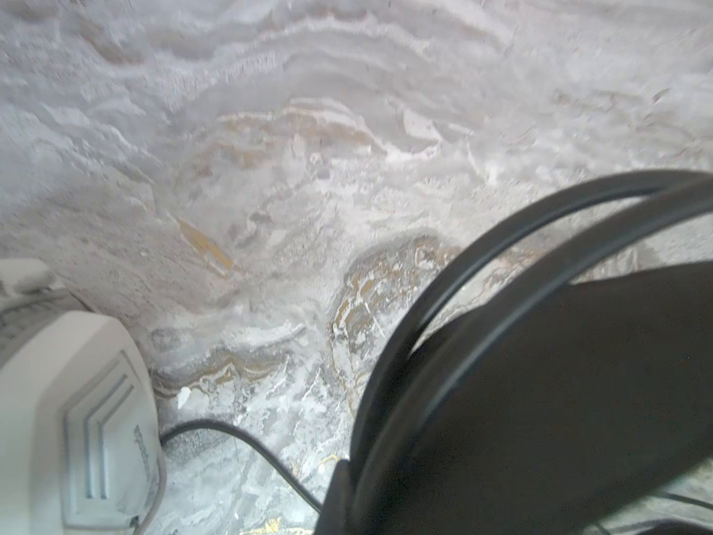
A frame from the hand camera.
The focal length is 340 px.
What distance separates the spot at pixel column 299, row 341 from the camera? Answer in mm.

Approximately 233 millimeters

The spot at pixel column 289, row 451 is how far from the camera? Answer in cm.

Approximately 22.0 centimeters

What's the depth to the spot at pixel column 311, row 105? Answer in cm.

Approximately 26.7 centimeters

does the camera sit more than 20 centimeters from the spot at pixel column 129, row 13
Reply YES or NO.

YES

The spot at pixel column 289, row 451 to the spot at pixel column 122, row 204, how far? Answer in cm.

Approximately 19.4 centimeters

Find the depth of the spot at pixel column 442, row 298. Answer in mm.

Approximately 80 millimeters

